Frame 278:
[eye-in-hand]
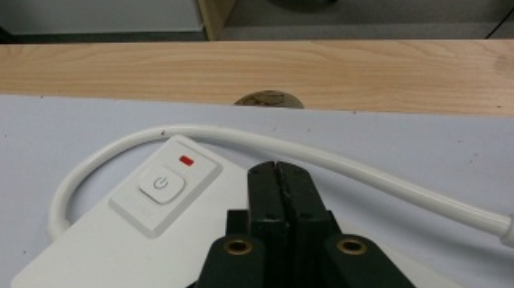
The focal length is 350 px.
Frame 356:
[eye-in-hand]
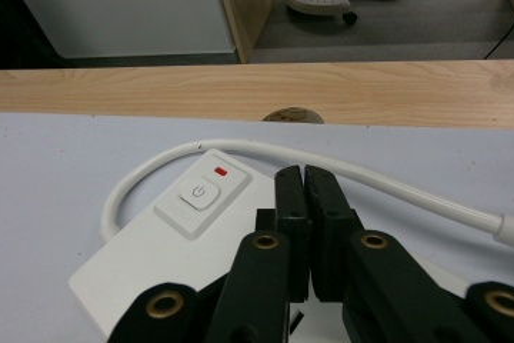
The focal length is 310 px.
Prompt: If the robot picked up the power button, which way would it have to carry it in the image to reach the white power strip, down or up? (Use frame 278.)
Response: down

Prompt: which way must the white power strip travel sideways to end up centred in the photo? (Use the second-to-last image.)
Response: right

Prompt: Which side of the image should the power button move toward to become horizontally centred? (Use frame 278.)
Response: right

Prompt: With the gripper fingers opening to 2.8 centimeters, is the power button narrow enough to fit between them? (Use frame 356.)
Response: yes

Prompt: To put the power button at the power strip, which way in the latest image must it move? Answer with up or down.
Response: down

